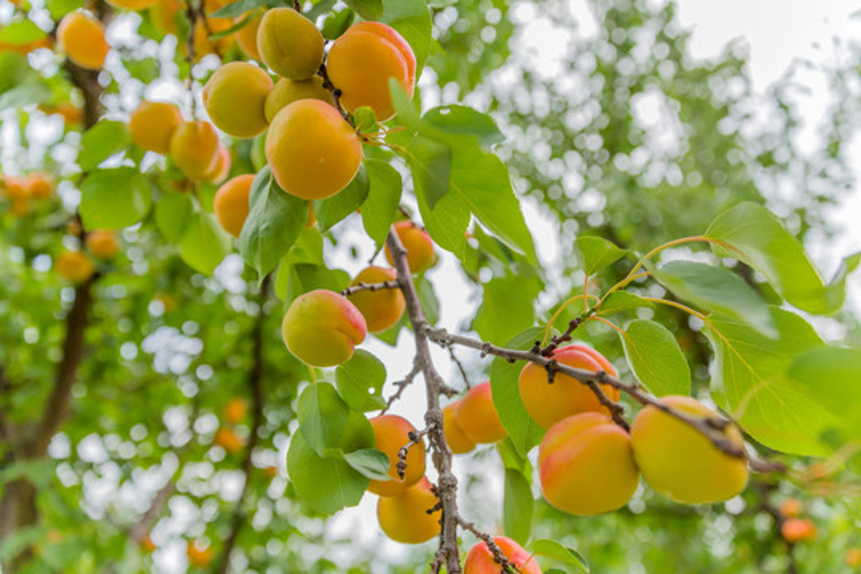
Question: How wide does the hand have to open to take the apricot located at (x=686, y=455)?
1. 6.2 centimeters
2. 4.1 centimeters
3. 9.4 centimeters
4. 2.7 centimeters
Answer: 2

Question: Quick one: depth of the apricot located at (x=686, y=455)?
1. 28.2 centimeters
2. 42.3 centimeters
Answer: 1

